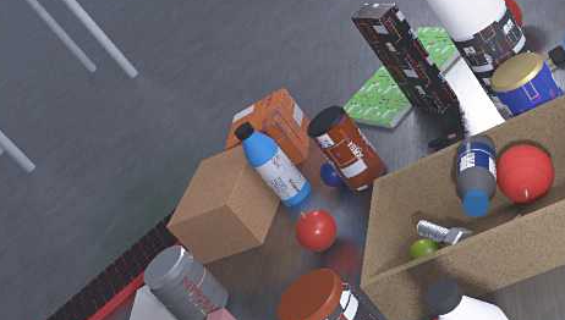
1. How much distance separates the camera from the bolt at (443,233)? Report lengths in metres.
Around 1.04 meters.
2. is the can at (346,148) further away than 2.9 meters from cam
No
3. I need to know if the spot at (169,194) is closer than 0.81 meters to the camera.
No
4. distance from camera to the spot at (505,90)? Report lengths in metres.
The depth is 1.08 meters.
5. camera to the spot at (402,84) distance pls
Report lengths in metres.
It's about 1.38 meters away.
6. Not the pixel distance, the real one: how far is the spot at (513,202) from the can at (346,148)? Report lengths in metres.
roughly 0.29 meters
7. The spot at (402,84) from the bolt at (443,233), distance? Report lengths in metres.
~0.40 meters
8. How much farther from the camera is the spot at (202,232) than the spot at (508,34)? Report lengths in metres.
About 0.27 meters further away.
